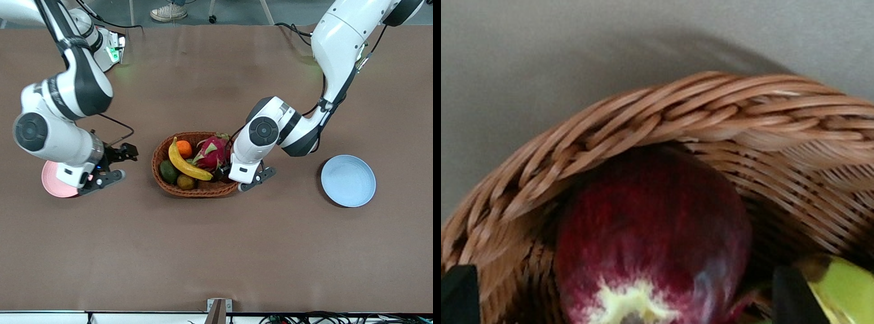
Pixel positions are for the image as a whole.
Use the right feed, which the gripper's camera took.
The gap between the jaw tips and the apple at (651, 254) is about 2.3 cm.
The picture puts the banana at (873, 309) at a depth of 18.9 cm.
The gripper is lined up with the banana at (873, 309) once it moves 9.2 cm right and 1.7 cm down.
